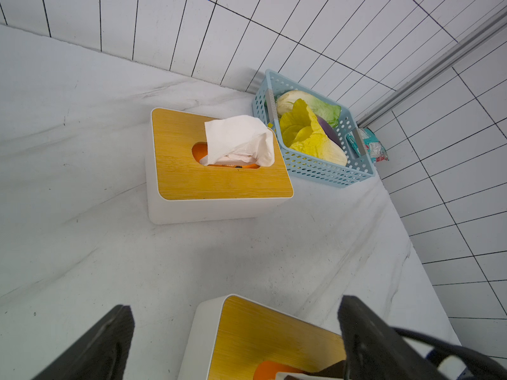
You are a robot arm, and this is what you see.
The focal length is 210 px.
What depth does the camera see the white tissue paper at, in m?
0.257 m
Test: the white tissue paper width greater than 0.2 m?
no
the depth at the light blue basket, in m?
0.459 m
